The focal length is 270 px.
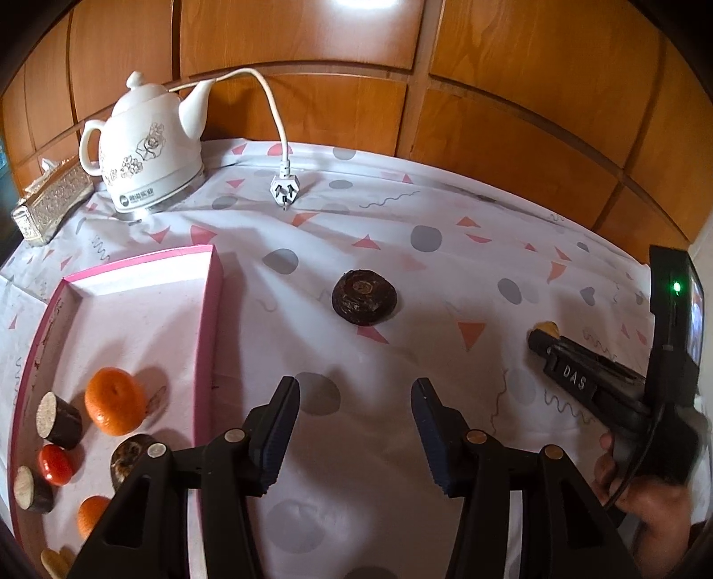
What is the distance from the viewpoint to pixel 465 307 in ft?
0.720

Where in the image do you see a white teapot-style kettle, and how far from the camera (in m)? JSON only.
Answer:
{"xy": [145, 152], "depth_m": 0.204}

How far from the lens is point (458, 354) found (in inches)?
7.47

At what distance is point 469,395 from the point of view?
6.65 inches

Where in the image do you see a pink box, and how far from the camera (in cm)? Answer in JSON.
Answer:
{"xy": [210, 321], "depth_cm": 15.7}

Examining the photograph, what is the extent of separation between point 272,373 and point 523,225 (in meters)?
0.371

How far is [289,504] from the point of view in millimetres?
113

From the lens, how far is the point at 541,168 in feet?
0.994

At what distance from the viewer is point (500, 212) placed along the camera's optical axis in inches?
12.93

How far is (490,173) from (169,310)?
17.08 inches

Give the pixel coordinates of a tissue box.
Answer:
(49, 205)

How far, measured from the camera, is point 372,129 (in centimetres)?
32.3

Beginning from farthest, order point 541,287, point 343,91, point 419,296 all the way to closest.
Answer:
1. point 343,91
2. point 541,287
3. point 419,296

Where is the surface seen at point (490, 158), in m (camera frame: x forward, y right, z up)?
(0.319, 0.200, 0.223)

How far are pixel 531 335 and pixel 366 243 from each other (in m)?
0.168

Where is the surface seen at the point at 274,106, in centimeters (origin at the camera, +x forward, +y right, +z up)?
(21.6, -8.2, 21.1)

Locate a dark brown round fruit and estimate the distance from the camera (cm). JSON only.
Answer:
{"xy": [364, 296], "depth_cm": 18.2}

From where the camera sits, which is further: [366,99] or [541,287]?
[366,99]

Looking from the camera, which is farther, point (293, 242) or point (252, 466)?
point (293, 242)

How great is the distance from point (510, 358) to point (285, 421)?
18.2 cm

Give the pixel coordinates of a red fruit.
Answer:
(56, 464)

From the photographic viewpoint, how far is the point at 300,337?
0.176m
